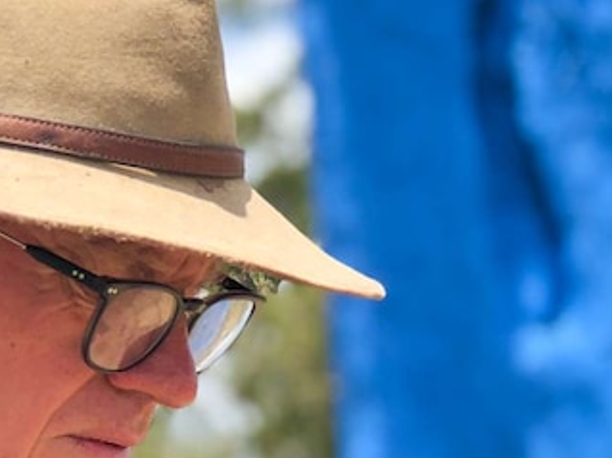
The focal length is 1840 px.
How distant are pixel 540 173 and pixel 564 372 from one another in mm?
564

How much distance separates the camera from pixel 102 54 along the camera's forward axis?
58.5 inches

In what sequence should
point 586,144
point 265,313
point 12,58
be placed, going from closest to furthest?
point 12,58 → point 586,144 → point 265,313

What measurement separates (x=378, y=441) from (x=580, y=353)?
0.59 meters

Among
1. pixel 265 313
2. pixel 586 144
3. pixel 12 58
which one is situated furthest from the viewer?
pixel 265 313

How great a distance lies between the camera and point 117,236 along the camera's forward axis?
143 centimetres

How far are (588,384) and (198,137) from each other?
3460 millimetres

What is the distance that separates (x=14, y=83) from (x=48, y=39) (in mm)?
46

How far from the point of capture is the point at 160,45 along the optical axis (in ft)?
4.99

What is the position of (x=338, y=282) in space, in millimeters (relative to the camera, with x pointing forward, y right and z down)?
(1577, 28, 46)

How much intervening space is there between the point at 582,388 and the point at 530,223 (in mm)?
511

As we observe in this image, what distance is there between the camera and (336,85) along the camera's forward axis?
5.14m

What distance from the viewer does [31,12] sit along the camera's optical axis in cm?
148

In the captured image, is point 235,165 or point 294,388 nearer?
point 235,165

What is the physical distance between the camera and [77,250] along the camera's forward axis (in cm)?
151

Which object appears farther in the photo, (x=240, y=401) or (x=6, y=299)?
(x=240, y=401)

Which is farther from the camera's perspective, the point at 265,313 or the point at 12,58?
the point at 265,313

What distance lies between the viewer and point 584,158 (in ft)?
16.3

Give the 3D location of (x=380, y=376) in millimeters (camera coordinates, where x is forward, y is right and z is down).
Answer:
(5005, 204, 402)

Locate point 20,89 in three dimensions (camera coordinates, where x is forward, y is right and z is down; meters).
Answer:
(1.46, -0.23, -0.11)

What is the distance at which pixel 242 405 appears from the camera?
756 inches

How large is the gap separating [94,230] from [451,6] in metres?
3.78

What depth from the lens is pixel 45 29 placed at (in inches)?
58.0
